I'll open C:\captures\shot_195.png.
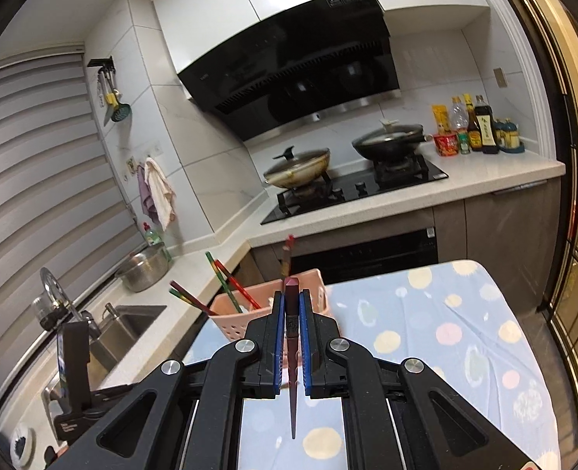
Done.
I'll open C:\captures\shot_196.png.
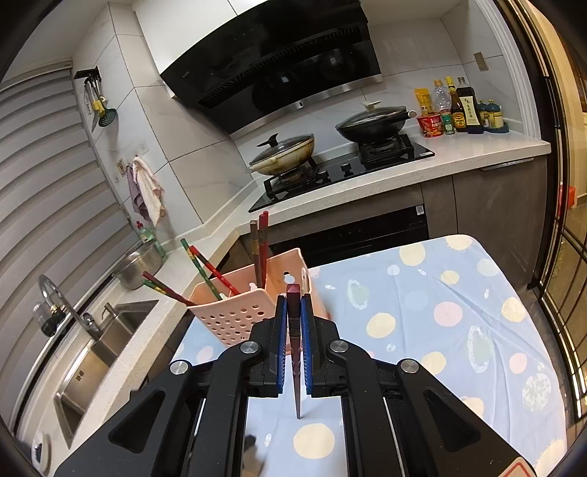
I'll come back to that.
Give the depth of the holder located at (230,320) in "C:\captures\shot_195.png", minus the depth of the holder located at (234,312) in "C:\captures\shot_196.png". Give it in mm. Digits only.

48

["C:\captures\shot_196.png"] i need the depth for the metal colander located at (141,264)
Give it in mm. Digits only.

765

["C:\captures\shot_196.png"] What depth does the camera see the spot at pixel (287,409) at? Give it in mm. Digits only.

256

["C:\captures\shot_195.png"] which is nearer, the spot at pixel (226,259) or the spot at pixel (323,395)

spot at pixel (323,395)

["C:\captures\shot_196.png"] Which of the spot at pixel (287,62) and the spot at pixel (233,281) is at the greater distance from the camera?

spot at pixel (287,62)

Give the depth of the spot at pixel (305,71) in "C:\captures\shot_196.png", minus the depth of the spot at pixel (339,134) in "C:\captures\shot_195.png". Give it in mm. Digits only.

-345

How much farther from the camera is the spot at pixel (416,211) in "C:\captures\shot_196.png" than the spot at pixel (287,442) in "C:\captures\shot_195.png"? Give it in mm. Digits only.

432

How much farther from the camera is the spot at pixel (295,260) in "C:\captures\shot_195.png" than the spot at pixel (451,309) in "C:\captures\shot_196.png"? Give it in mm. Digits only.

636

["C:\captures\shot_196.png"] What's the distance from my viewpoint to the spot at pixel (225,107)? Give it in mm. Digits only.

976

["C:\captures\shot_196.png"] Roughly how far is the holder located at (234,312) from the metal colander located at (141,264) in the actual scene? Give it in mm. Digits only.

715

